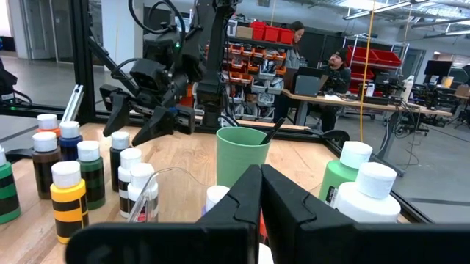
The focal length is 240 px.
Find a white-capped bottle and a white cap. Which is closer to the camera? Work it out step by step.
White-capped bottle: pixel (364, 202), depth ~ 20.3 cm
White cap: pixel (356, 152), depth ~ 24.1 cm
Compare the depths: 20.3 < 24.1
Closer: white-capped bottle
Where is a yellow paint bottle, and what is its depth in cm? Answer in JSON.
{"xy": [67, 187], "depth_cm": 27.0}
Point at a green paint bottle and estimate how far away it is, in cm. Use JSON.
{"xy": [341, 171], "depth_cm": 24.9}
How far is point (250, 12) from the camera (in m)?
4.306
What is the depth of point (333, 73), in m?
2.483
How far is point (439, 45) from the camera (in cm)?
421.8
